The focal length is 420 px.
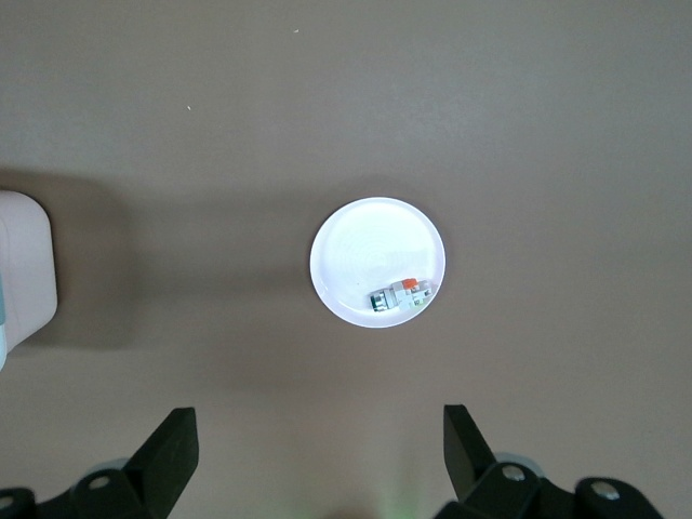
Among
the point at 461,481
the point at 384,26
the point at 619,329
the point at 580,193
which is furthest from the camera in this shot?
the point at 619,329

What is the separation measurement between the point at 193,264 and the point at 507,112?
0.472 metres

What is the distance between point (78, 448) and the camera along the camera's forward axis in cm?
66.7

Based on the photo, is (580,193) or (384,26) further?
(580,193)

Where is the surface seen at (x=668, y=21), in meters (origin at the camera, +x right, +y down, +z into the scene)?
(0.393, -0.295, 0.511)

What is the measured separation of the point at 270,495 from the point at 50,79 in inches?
27.15

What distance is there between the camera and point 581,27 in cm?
51.3

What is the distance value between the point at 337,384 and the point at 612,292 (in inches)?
16.68

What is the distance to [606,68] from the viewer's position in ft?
1.721

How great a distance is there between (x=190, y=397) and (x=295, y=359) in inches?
6.97

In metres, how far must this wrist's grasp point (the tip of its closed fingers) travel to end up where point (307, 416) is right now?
0.523

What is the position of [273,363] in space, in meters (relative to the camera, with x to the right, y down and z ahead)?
(-0.113, 0.154, 0.628)

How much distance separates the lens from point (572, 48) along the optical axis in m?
0.519

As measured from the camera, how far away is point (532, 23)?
0.512 meters

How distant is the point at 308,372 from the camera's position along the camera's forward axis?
24.86 inches

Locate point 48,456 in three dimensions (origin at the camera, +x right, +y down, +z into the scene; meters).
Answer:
(-0.486, 0.317, 0.671)

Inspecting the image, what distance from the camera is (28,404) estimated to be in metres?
0.648

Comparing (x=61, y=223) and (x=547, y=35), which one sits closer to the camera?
(x=547, y=35)

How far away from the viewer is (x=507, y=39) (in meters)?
0.516

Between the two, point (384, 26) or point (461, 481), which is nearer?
point (461, 481)

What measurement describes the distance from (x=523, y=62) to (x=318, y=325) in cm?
44.5

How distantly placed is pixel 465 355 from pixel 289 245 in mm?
307

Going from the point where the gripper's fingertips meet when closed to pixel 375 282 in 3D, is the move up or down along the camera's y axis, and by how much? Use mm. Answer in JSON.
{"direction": "up", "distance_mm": 29}

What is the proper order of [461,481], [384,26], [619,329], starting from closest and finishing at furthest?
[461,481] → [384,26] → [619,329]

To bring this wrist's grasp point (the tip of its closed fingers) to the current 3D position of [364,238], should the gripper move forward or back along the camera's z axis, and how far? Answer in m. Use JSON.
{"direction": "forward", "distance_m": 0.412}

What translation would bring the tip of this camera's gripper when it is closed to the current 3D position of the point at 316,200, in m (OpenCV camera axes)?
(-0.033, -0.142, 0.404)

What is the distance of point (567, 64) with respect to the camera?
523mm
